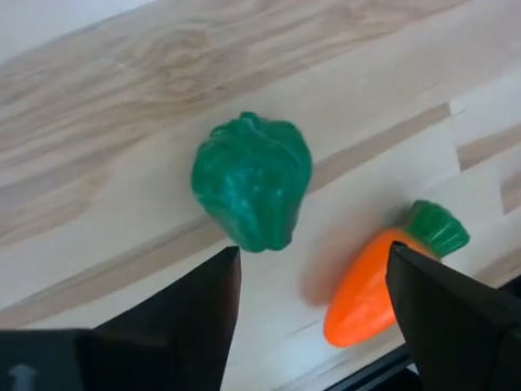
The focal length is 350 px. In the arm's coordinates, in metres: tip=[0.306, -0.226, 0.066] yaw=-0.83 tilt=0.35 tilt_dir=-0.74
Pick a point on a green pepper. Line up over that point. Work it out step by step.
Green pepper: at (251, 180)
Going straight down, the gripper lands at: (277, 224)
Gap right in the image: about -0.010 m
Gap up in the image: about 0.019 m
Image right, in the arm's axes = (cos(yaw), sin(yaw)) = (cos(-0.83), sin(-0.83)) = (0.675, -0.738)
Image up, in the arm's axes = (-sin(yaw), cos(yaw)) = (0.738, 0.675)
Move = gap right * image right + gap up * image up = -0.010 * (0.675, -0.738) + 0.019 * (0.738, 0.675) = (0.007, 0.020) m
Target = tip + move = (0.306, -0.226) + (0.007, 0.020) = (0.313, -0.206) m
Length of the move = sqrt(0.007^2 + 0.020^2) = 0.021 m
Lined up already (within 0.02 m)? 0.021 >= 0.02, so no
